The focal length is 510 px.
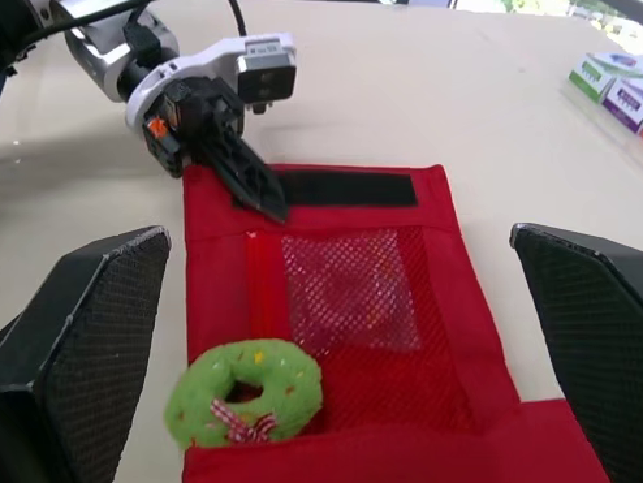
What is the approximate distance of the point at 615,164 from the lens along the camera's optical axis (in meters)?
0.488

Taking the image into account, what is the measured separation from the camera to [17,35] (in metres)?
0.316

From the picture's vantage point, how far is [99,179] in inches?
14.18

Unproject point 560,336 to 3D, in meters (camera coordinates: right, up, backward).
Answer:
(0.041, -0.016, -0.090)

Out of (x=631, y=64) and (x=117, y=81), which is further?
(x=631, y=64)

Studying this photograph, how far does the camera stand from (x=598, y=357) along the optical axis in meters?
0.079

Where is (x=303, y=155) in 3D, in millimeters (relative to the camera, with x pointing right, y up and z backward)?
(-15, 71, -412)

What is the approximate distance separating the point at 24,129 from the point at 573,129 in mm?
511

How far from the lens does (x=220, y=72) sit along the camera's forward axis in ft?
1.114

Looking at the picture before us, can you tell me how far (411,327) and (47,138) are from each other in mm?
309

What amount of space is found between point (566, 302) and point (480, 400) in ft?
0.678

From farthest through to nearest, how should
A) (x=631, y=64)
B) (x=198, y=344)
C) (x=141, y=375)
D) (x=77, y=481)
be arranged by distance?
(x=631, y=64), (x=198, y=344), (x=141, y=375), (x=77, y=481)

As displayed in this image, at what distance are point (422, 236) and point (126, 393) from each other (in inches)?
11.62

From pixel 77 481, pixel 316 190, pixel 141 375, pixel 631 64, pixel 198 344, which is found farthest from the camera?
pixel 631 64

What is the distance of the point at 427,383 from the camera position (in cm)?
28.0

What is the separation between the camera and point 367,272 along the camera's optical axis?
32.8 centimetres

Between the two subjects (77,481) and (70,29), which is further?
(70,29)

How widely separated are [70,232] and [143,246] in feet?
0.892

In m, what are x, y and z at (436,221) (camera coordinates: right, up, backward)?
(0.081, 0.014, -0.366)

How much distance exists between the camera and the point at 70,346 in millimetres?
61

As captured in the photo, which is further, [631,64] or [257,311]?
[631,64]

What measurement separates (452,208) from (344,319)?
13.1cm

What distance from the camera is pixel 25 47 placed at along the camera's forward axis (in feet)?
1.070
